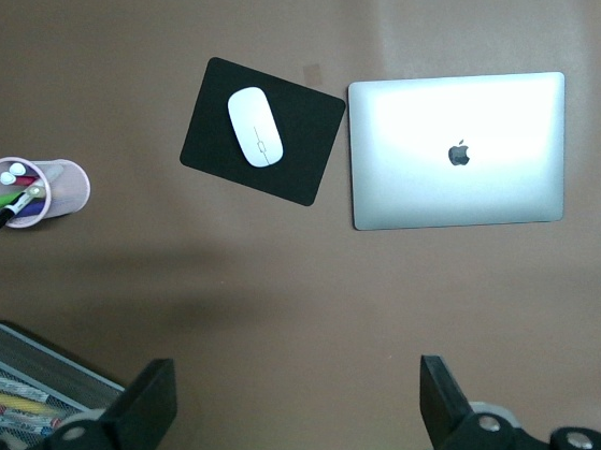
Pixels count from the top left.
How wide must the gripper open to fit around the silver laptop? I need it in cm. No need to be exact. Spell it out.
twenty-one centimetres
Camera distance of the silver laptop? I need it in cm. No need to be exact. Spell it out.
fifty-nine centimetres
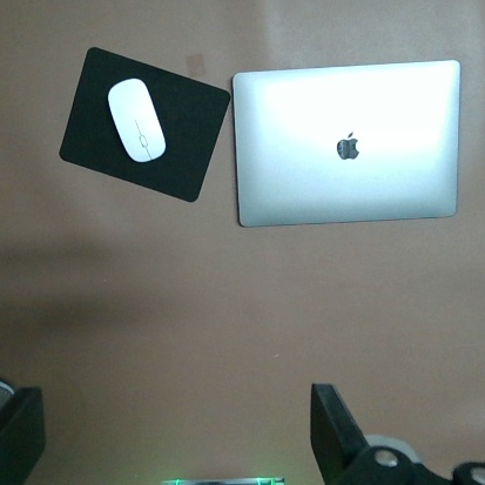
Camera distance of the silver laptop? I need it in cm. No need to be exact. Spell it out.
sixty-two centimetres
